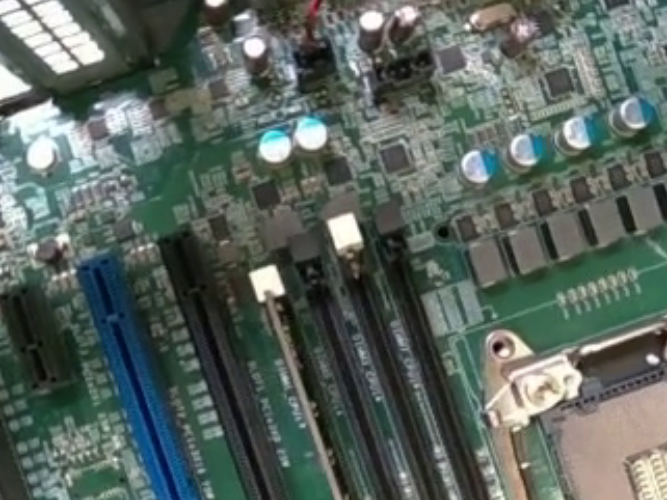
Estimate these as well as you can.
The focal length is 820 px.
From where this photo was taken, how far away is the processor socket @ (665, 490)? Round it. approximately 20 cm
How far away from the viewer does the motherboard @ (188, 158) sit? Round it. approximately 21 cm
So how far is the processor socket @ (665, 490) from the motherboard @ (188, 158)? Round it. approximately 15 cm
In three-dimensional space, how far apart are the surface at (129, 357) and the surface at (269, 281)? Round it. approximately 4 cm
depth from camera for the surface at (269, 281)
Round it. approximately 18 cm
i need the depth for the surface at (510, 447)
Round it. approximately 20 cm
